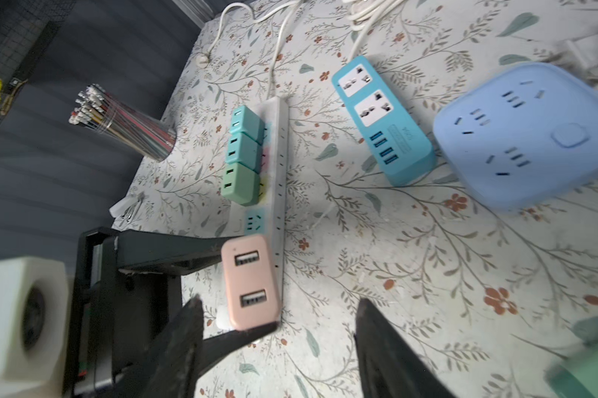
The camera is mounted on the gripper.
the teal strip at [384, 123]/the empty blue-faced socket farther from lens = The empty blue-faced socket
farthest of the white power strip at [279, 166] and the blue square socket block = The white power strip
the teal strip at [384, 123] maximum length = 160 mm
